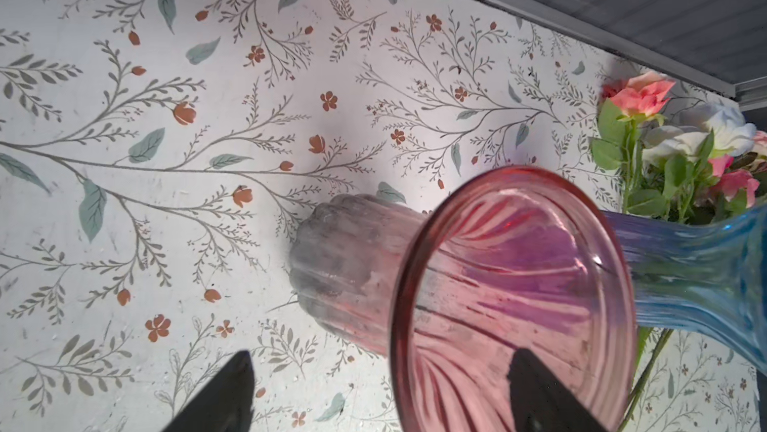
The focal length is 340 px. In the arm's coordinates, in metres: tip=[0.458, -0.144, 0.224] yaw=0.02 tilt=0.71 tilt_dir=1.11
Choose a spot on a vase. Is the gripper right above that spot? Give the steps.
Vase: pixel (710, 276)
Where the gripper would land: (378, 371)
Error right in the image ≈ 0.199 m
Error up in the image ≈ 0.011 m
Image right, in the arm's axes = (cos(yaw), sin(yaw)) = (cos(0.02), sin(0.02)) = (1.000, 0.020)
Image up, in the arm's axes = (-sin(yaw), cos(yaw)) = (-0.020, 1.000)
Move = error right × image right + error up × image up = 0.199 × (1.000, 0.020) + 0.011 × (-0.020, 1.000) = (0.199, 0.015) m
Target = tip + move = (0.458, -0.144) + (0.199, 0.015) = (0.657, -0.129) m
Length of the move = √(0.199² + 0.015²) = 0.200 m
Lined up (within 0.02 m)? 0.200 ≥ 0.02, so no
